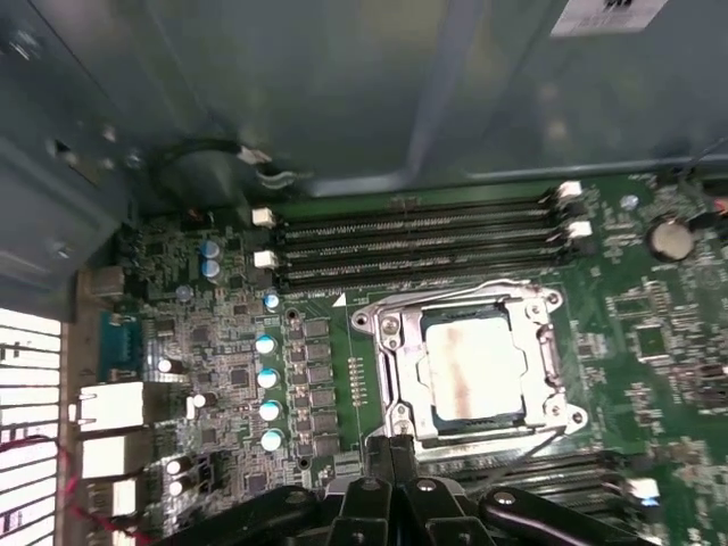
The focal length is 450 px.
true distance the motherboard near (x=228, y=375) to the cpu near (x=476, y=366): 11.4cm
the motherboard near (x=228, y=375) observed depth: 20.7cm
the cpu near (x=476, y=366) camera depth: 20.5cm
depth to point (x=207, y=489): 18.7cm
